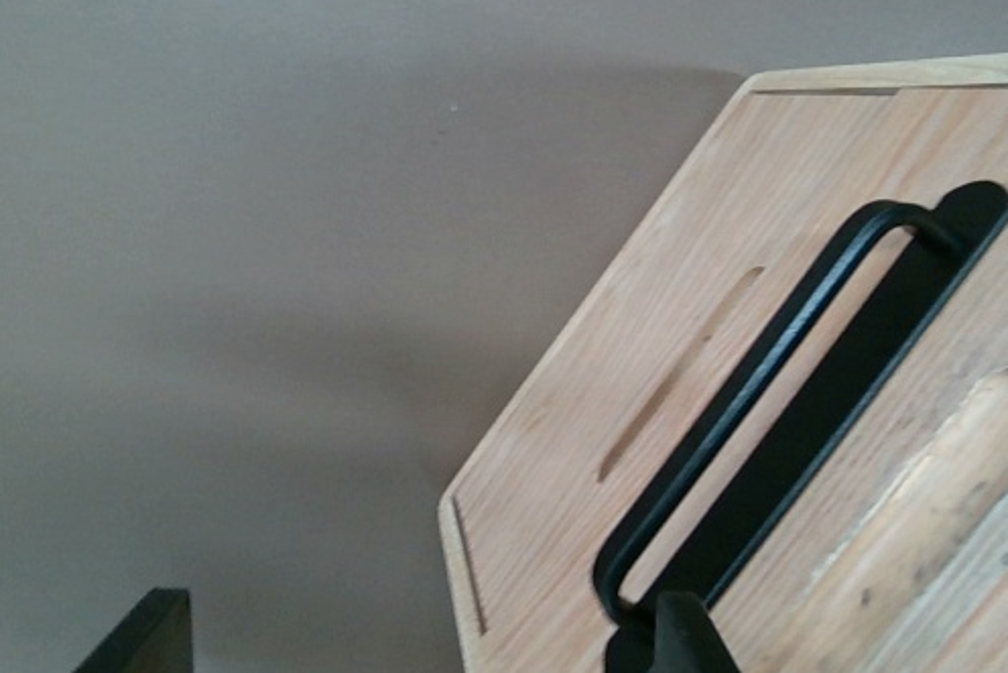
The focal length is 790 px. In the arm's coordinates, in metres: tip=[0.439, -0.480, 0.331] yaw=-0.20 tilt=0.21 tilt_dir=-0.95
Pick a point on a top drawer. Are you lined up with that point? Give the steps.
Top drawer: at (795, 425)
Going straight down, the gripper lands at: (370, 237)
Gap right in the image ~ 0.129 m
Gap up in the image ~ -0.015 m
Image right, in the arm's axes = (cos(yaw), sin(yaw)) = (cos(-0.20), sin(-0.20)) = (0.980, -0.199)
Image up, in the arm's axes = (-sin(yaw), cos(yaw)) = (0.199, 0.980)
Move = gap right * image right + gap up * image up = 0.129 * (0.980, -0.199) + (-0.015) * (0.199, 0.980) = (0.123, -0.040) m
Target = tip + move = (0.439, -0.480) + (0.123, -0.040) = (0.562, -0.520) m
Length of the move = sqrt(0.123**2 + (-0.040)**2) = 0.129 m
Lined up (within 0.02 m)? 0.129 >= 0.02, so no
